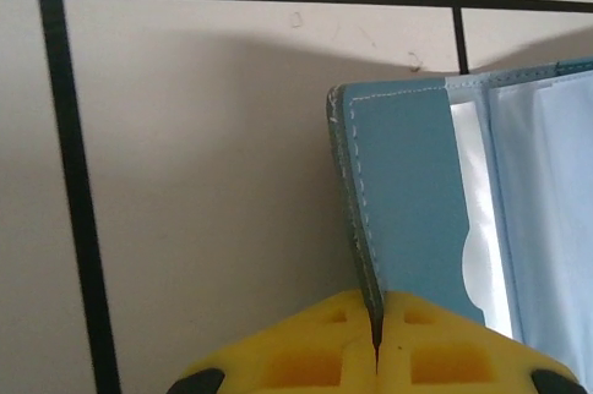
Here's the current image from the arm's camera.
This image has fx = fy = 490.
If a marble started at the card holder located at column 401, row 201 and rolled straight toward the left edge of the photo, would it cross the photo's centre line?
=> yes
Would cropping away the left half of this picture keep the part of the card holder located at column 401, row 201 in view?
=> yes
